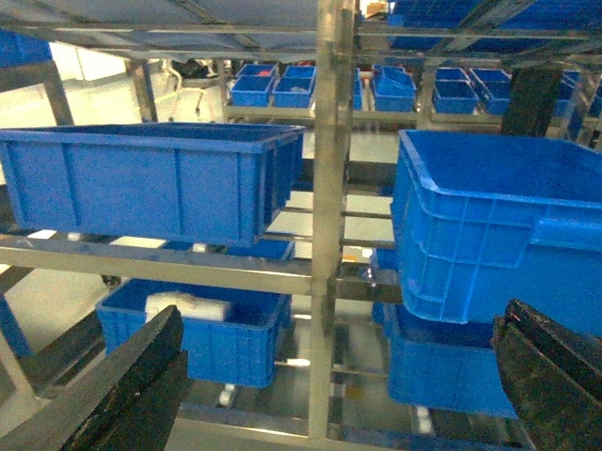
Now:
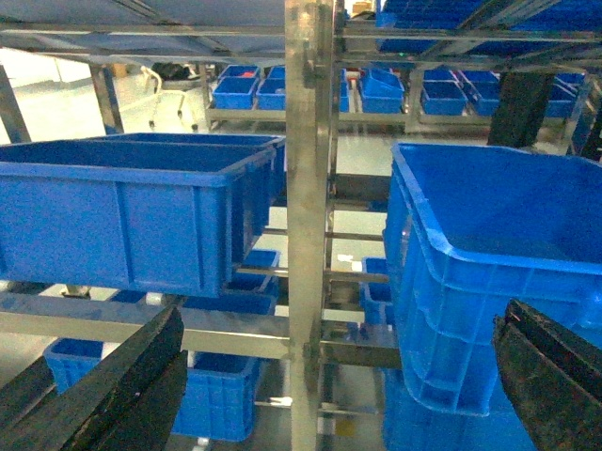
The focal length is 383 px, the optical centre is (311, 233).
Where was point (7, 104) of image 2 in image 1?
[57, 96]
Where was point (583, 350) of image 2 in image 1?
on the gripper
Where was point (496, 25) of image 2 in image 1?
[485, 25]
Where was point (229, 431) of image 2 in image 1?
[252, 378]
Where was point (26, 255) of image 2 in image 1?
[96, 211]
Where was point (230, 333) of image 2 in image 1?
[262, 272]
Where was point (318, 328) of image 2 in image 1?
[335, 268]
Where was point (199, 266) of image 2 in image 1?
[238, 220]
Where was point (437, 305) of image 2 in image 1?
[427, 233]
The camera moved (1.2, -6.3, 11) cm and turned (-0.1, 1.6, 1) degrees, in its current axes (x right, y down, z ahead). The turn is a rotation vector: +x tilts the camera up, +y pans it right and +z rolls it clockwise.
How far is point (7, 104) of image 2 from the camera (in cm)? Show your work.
Same point in image 1: (57, 96)
Lens distortion: small
Without the rotation = (57, 96) rotated by (0.1, -1.6, -1) degrees = (39, 97)
Shift in x = 39 - 7 = 32 px
Pixels from centre = 39 - 311 = -272 px
Depth = (focal length × move right - pixels from centre × move ahead) / shift = (383 × 1.2 - (-272) × 11) / 32 = (459.6 - (-2992)) / 32 = 3451.6 / 32 = 107.9 cm
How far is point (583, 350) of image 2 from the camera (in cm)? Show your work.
Same point in image 1: it moves with the camera, so can't triangulate
Estimated depth ≈ 8.0 cm
